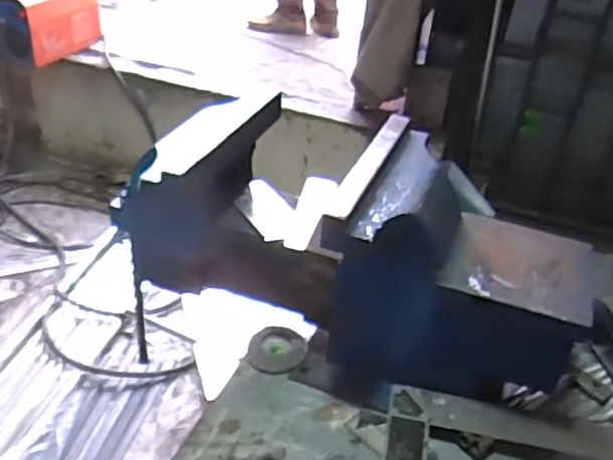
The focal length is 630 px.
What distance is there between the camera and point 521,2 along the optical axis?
61.29 inches

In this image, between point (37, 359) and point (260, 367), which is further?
point (37, 359)

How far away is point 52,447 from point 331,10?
214.5 centimetres

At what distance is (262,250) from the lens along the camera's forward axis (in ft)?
2.35

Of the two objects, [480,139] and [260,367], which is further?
[480,139]

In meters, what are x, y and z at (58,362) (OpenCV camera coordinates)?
(-0.552, 0.294, 1.396)

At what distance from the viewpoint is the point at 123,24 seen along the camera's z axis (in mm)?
2625

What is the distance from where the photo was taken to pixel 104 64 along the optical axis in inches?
75.73

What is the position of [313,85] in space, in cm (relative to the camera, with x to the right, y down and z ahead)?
(2.4, -52.2, 227.2)

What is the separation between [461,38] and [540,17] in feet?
0.63

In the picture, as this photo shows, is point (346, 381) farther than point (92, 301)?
No

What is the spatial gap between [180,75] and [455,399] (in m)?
1.44

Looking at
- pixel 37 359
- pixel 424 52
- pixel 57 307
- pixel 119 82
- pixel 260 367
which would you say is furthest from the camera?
pixel 119 82

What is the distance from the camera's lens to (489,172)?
1.78 meters

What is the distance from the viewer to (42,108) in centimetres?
210.9

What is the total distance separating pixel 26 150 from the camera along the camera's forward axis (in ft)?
7.13

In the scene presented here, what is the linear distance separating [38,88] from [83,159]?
268 millimetres

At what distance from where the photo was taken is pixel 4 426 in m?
1.25

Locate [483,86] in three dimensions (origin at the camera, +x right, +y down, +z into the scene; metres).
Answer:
(0.461, -0.372, 1.629)

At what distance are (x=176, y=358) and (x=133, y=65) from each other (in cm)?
91.1

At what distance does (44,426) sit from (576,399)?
1.01 m

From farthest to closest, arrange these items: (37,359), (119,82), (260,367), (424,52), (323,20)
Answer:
(323,20), (119,82), (424,52), (37,359), (260,367)

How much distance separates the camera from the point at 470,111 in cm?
166.9
